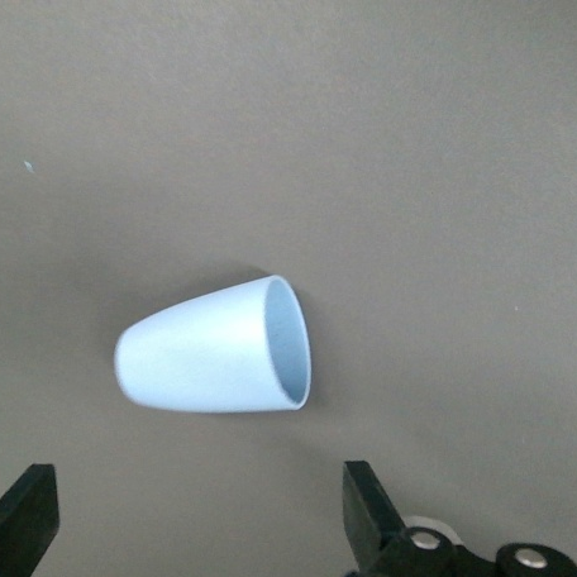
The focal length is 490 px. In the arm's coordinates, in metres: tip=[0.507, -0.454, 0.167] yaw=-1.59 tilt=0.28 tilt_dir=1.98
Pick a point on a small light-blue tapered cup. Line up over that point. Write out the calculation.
Small light-blue tapered cup: pixel (213, 348)
Spot straight below the gripper: (261, 390)
Offset right in the image: about -0.027 m
Offset up in the image: about 0.020 m
Image right, in the arm's axes = (cos(yaw), sin(yaw)) = (cos(-1.59), sin(-1.59)) = (-0.019, -1.000)
Image up, in the arm's axes = (-sin(yaw), cos(yaw)) = (1.000, -0.019)
Move = offset right * image right + offset up * image up = -0.027 * (-0.019, -1.000) + 0.020 * (1.000, -0.019) = (0.021, 0.027) m
Goal = tip + move = (0.507, -0.454) + (0.021, 0.027) = (0.528, -0.427) m
Length of the move = sqrt(0.021^2 + 0.027^2) = 0.034 m
Already lined up (within 0.02 m)? 0.034 >= 0.02, so no
